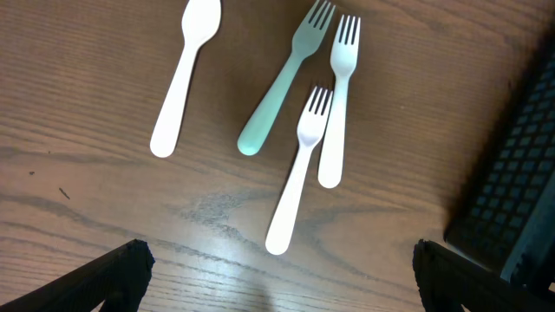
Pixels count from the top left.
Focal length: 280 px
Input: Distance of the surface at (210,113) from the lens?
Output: approximately 26.4 cm
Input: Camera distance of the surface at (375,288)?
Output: approximately 27.6 cm
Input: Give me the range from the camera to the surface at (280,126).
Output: approximately 26.9 cm
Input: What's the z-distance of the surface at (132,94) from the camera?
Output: approximately 25.9 cm
